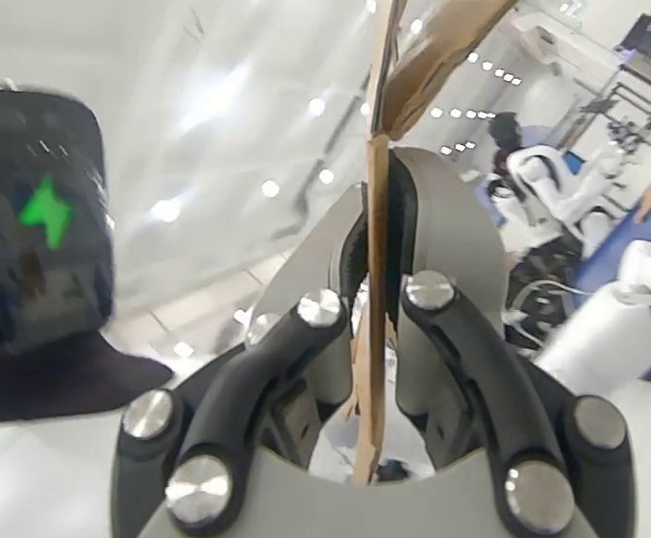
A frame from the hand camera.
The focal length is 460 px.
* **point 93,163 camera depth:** 406 millimeters
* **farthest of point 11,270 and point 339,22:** point 339,22
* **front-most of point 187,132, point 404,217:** point 404,217
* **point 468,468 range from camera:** 67 millimeters
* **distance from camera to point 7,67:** 2983 millimeters
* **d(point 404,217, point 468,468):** 58 millimeters
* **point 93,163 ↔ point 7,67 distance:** 3439 millimeters
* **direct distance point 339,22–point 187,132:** 2051 millimeters
